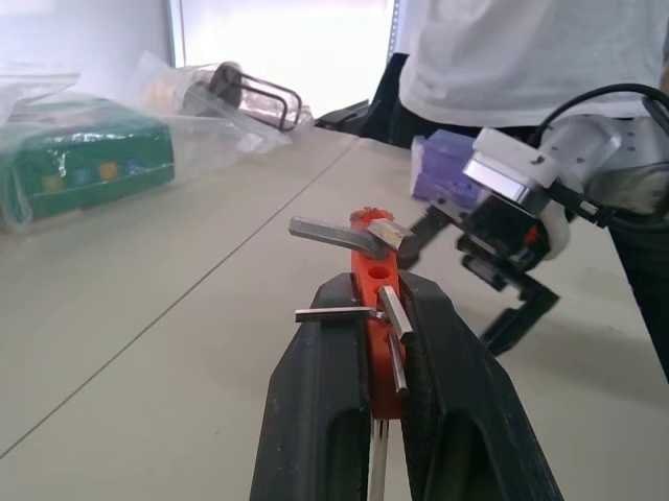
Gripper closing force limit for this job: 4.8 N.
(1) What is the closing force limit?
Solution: The closing force limit is 4.8 N.
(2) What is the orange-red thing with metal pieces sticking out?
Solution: It is a holder with a set of metal hex keys.
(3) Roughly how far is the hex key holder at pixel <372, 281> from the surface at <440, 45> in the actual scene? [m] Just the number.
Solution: 0.667
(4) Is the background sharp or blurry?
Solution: Somewhat blurry
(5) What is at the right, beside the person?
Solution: It is another robot arm with a black gripper.
